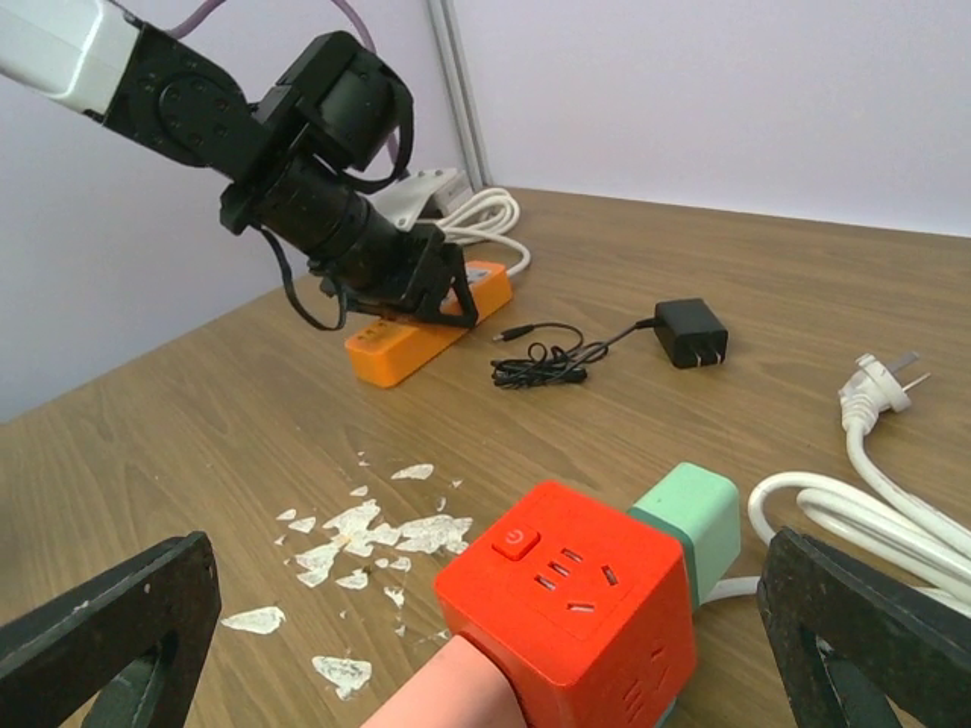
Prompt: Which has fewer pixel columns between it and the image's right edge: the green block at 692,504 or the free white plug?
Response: the free white plug

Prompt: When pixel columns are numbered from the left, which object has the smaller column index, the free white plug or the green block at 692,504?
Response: the green block

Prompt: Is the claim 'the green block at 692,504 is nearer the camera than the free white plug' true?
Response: yes

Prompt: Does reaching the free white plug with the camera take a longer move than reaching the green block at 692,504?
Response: yes

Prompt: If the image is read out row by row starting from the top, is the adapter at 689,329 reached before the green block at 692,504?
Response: yes

